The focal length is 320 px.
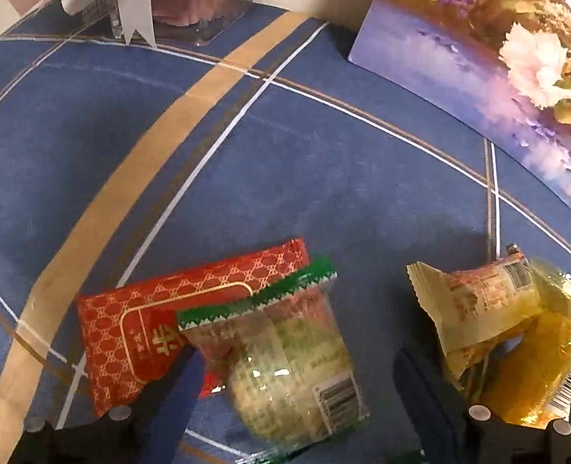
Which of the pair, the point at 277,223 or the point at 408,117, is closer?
the point at 277,223

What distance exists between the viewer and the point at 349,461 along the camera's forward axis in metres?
0.114

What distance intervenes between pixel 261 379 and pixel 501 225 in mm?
210

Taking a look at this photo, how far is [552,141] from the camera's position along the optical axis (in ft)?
0.702

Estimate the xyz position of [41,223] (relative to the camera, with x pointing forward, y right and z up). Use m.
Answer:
(0.139, -0.139, 0.010)

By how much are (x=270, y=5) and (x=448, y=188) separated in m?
0.285

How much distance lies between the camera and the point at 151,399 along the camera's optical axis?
7.2 cm

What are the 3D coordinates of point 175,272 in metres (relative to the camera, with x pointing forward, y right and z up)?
(0.142, -0.053, -0.018)

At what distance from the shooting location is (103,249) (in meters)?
0.140

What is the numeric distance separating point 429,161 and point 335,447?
0.199 meters

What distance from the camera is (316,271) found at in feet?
0.434

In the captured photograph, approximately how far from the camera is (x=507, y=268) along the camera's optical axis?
0.139 meters

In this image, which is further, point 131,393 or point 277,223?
point 277,223

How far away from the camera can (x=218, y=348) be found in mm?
109

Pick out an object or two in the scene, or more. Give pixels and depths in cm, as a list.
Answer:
- blue checked tablecloth (298, 173): 18.2 cm
- beige packet (472, 306): 12.4 cm
- red patterned packet (155, 316): 12.0 cm

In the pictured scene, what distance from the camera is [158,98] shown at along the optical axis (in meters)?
0.194

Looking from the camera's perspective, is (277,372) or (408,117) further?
(408,117)

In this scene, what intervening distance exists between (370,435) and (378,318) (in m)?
0.060
